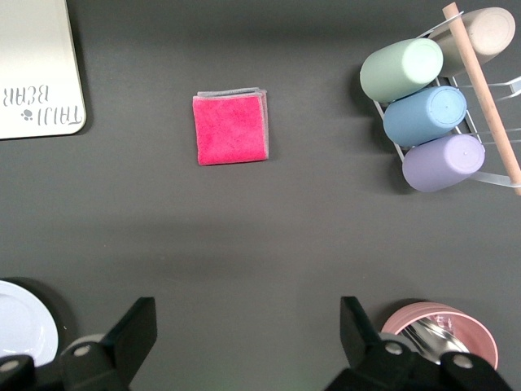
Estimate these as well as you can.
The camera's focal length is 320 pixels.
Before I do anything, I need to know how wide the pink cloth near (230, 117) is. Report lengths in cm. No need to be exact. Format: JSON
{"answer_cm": 12}

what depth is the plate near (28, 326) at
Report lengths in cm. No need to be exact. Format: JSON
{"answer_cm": 61}

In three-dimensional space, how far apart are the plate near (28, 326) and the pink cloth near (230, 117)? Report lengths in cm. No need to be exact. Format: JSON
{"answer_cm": 56}

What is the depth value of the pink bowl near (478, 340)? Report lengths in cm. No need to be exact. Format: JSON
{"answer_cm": 53}

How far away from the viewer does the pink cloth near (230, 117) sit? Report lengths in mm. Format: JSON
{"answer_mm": 527}

